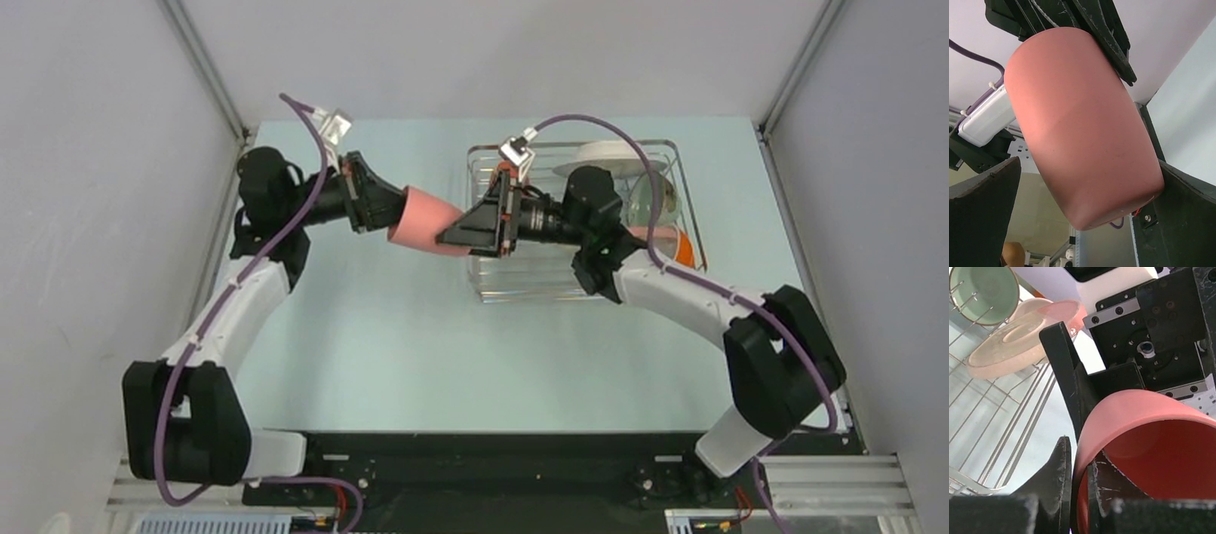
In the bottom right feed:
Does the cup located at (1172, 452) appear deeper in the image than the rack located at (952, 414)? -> no
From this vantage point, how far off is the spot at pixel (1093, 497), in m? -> about 0.075 m
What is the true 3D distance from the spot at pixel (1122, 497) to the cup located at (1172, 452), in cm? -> about 11.4 cm
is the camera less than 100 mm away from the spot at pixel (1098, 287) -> no
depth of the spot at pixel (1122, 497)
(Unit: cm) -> about 7.6 cm
